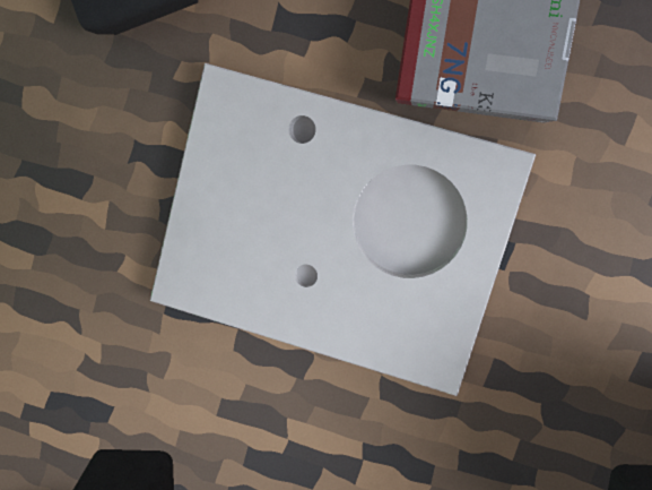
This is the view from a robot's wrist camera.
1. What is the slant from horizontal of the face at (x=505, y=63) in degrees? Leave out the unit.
0
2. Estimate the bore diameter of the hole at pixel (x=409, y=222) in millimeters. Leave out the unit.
38
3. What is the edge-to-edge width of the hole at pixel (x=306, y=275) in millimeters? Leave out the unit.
8
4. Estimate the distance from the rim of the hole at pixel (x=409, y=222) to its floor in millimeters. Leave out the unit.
7
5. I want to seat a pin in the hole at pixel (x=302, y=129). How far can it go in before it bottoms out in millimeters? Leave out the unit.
8
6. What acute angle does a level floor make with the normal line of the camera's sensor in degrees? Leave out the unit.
78
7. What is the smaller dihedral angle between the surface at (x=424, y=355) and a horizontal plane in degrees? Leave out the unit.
0
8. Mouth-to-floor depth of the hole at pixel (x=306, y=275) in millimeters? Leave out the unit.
5
